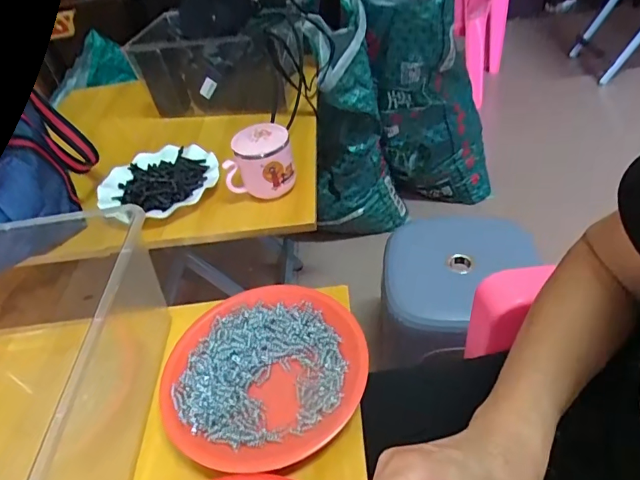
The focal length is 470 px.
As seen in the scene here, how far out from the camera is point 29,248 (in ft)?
2.160

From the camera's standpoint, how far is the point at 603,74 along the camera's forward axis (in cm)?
169.6

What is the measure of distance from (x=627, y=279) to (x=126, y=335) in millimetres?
471

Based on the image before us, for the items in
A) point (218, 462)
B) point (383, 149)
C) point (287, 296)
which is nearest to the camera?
point (218, 462)

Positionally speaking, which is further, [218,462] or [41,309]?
[41,309]

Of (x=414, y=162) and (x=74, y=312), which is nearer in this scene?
(x=74, y=312)

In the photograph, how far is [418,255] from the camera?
89.1cm

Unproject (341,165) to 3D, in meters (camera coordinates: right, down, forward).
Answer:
(0.054, -0.185, 1.169)

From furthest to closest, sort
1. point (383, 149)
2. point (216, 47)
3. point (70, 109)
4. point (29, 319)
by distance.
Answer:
point (383, 149) → point (70, 109) → point (216, 47) → point (29, 319)

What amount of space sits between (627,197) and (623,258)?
59mm

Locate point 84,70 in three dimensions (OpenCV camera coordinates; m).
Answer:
(-0.653, -0.469, 1.297)

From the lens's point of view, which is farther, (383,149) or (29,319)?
(383,149)

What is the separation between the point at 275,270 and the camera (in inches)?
51.65

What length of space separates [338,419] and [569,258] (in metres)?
0.238

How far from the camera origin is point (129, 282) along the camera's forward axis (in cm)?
52.5

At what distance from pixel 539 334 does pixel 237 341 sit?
0.283 m

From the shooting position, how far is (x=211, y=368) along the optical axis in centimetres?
45.7

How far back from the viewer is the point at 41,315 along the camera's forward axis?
0.626m

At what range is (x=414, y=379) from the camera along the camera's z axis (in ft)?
1.738

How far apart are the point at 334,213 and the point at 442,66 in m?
0.449

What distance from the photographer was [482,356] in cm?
51.8

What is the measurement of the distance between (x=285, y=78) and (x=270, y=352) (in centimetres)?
51.3

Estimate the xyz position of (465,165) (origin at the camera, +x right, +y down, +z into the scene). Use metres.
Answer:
(0.417, -0.213, 1.344)
